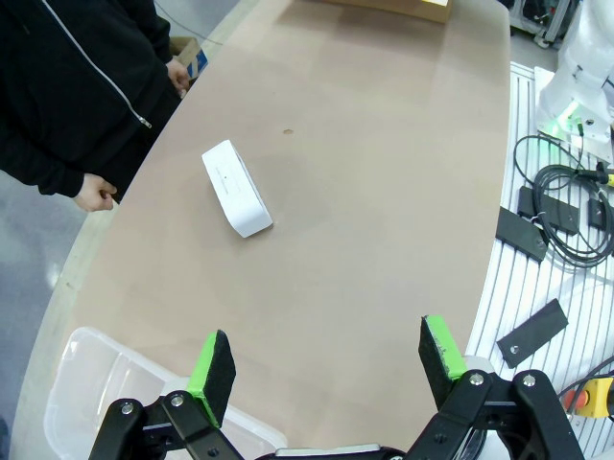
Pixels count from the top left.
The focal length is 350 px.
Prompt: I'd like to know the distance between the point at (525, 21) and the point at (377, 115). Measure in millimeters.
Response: about 2002 millimeters

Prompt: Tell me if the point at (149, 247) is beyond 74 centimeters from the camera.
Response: no

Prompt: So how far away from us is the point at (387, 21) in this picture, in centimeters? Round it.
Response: about 63 centimeters

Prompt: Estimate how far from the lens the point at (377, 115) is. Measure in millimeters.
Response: about 547 millimeters

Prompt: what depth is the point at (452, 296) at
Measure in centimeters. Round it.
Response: about 44 centimeters

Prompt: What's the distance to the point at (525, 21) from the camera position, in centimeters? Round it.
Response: about 158 centimeters

